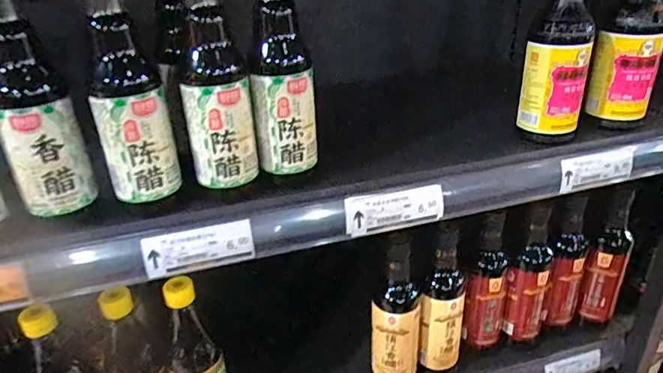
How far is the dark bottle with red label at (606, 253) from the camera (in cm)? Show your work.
Opposite edges: (630, 186), (590, 321)
Actual size: about 20.7 cm
Size in pixels = sqrt((630 - 590)^2 + (321 - 186)^2) = 141 px
Focal length: about 480 px
Depth = focal length * actual size / size in pixels = 480 * 20.7 / 141 = 70.5 cm
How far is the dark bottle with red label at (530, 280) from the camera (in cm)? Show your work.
Opposite edges: (543, 201), (517, 341)
Actual size: about 20.3 cm
Size in pixels = sqrt((543 - 517)^2 + (341 - 201)^2) = 142 px
Depth = focal length * actual size / size in pixels = 480 * 20.3 / 142 = 68.6 cm
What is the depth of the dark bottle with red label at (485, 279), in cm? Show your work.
Opposite edges: (494, 211), (480, 348)
Actual size: about 19.1 cm
Size in pixels = sqrt((494 - 480)^2 + (348 - 211)^2) = 138 px
Depth = focal length * actual size / size in pixels = 480 * 19.1 / 138 = 66.4 cm
